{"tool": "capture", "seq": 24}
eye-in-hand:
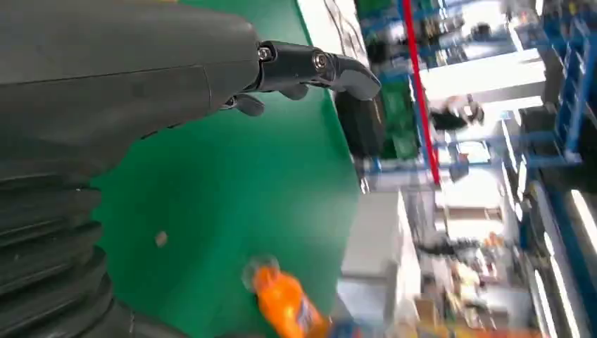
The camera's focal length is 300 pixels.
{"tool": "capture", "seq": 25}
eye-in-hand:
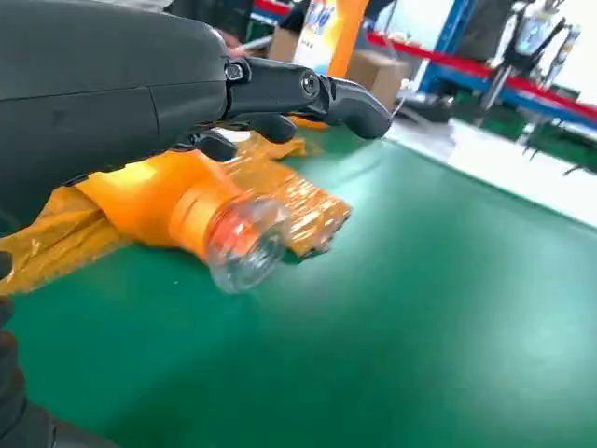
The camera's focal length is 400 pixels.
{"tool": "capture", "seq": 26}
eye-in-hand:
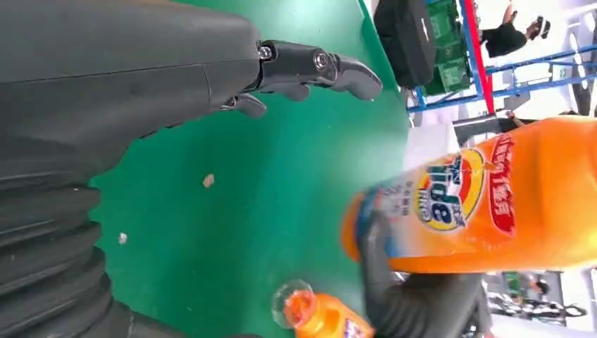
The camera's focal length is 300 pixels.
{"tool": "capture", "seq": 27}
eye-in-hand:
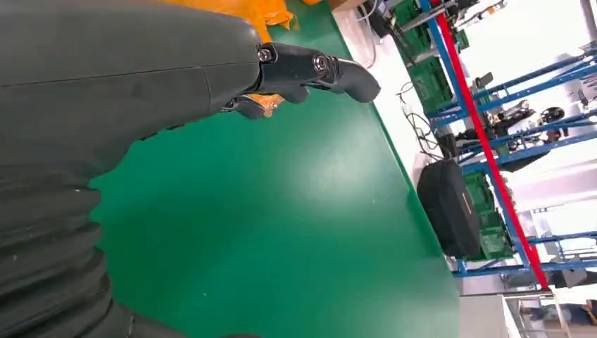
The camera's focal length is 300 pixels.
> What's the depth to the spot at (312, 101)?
about 0.559 m
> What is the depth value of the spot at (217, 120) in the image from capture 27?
about 0.359 m
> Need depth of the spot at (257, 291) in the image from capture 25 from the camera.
about 0.265 m
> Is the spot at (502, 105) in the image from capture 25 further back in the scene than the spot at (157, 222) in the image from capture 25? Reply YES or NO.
YES
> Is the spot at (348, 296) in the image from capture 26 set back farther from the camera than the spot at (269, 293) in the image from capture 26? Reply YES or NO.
YES
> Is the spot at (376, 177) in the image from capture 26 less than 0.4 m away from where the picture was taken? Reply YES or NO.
NO
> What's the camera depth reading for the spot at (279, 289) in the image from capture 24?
about 0.476 m
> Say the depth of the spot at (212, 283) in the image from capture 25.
about 0.259 m
